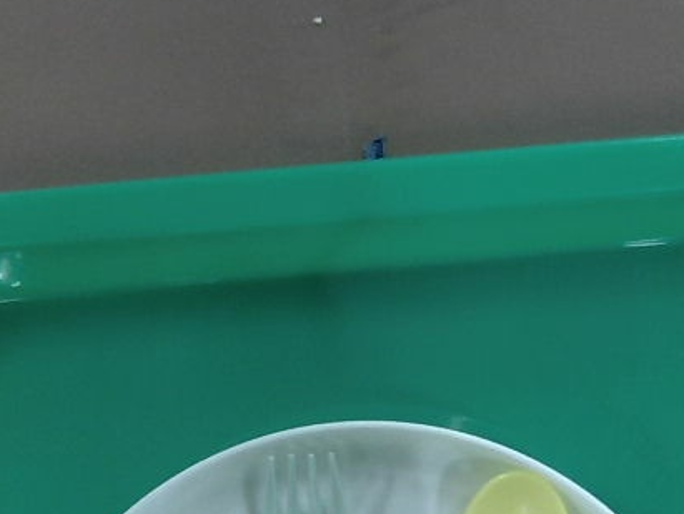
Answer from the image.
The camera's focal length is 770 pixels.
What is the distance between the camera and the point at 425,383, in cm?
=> I'd say 21.8cm.
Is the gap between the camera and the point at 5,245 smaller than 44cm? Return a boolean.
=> True
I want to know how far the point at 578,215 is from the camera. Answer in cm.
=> 21.0cm.
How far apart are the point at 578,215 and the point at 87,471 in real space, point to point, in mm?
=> Straight line: 156mm.
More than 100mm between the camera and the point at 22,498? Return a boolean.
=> True
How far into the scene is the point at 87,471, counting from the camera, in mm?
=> I'd estimate 223mm.
